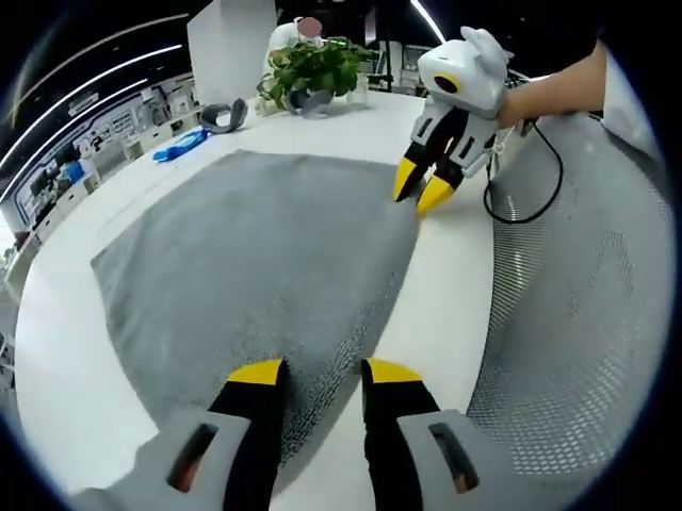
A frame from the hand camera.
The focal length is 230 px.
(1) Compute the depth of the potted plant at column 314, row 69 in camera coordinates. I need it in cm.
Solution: 52.3 centimeters
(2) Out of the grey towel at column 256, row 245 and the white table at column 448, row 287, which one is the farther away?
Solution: the grey towel
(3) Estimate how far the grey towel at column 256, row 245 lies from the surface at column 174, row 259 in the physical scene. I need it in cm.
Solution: 9.0 centimeters
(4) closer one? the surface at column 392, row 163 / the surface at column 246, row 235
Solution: the surface at column 246, row 235
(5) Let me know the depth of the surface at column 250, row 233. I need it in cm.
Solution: 20.1 centimeters
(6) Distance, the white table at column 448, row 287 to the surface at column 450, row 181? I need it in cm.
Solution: 10.3 centimeters
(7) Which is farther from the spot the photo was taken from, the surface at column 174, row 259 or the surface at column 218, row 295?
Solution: the surface at column 174, row 259
